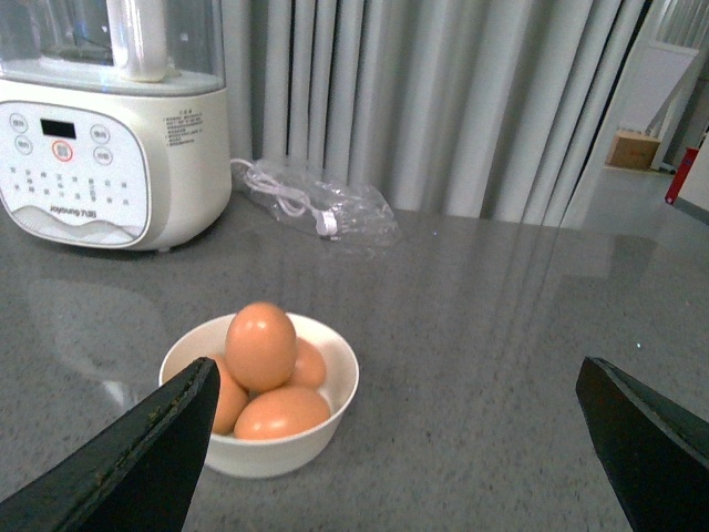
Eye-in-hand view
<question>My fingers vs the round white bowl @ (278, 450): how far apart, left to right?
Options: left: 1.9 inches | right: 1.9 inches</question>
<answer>left: 1.9 inches</answer>
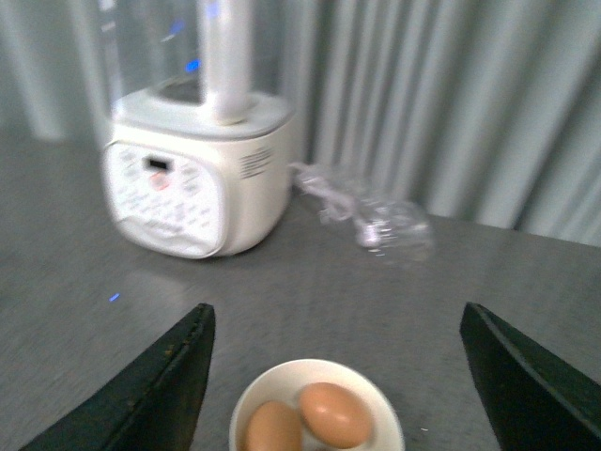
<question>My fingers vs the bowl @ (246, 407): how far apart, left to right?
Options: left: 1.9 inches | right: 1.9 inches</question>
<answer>left: 1.9 inches</answer>
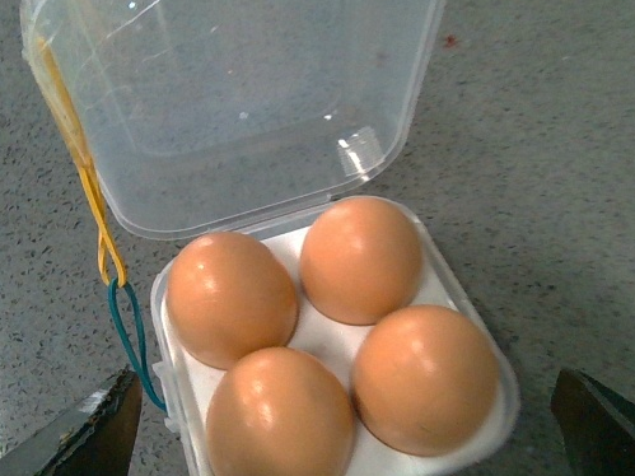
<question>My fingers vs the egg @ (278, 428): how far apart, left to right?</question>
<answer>left: 0.5 inches</answer>
